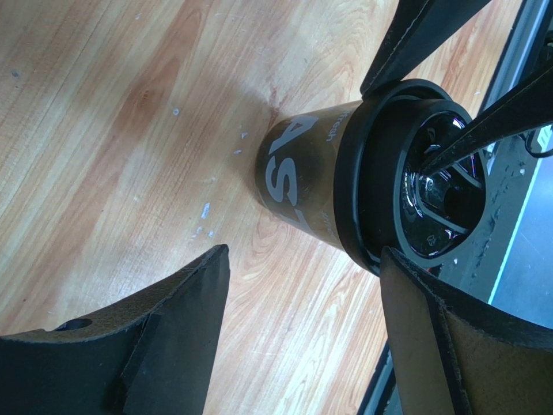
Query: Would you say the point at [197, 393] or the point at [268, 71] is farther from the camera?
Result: the point at [268, 71]
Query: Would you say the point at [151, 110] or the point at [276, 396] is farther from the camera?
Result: the point at [276, 396]
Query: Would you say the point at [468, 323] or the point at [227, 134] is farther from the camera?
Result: the point at [227, 134]
